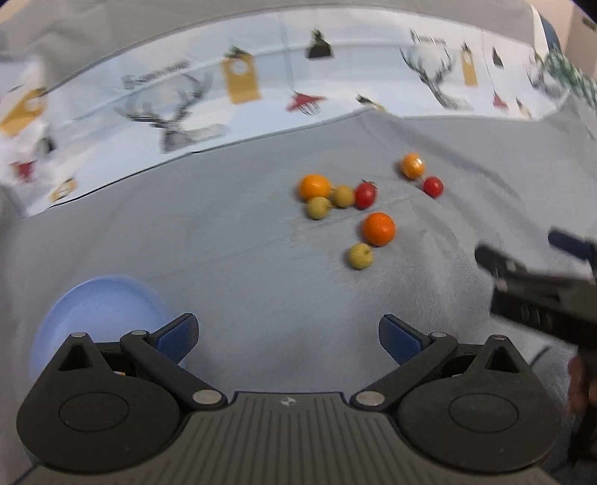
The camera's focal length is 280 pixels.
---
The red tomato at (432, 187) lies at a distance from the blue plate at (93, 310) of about 44.9 centimetres.
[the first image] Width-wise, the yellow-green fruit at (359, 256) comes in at 2.9 centimetres.
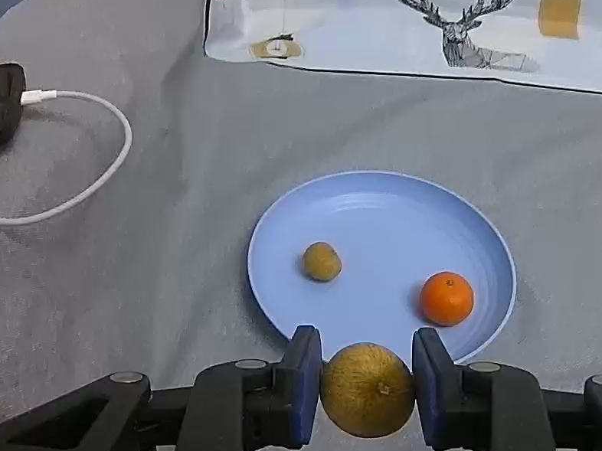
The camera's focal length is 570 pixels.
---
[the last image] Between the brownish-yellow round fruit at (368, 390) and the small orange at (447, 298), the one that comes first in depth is the brownish-yellow round fruit.
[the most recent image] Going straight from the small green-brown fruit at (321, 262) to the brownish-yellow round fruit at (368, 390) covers 28.3 centimetres.
